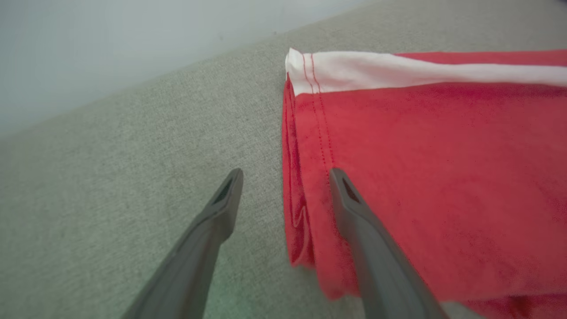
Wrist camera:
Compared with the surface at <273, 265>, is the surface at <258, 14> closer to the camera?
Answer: Nope.
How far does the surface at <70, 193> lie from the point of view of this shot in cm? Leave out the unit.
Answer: 12.5
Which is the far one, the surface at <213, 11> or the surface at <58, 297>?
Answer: surface at <213, 11>
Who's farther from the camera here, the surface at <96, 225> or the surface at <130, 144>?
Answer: surface at <130, 144>
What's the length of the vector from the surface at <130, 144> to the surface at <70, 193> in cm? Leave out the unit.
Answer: 4.5
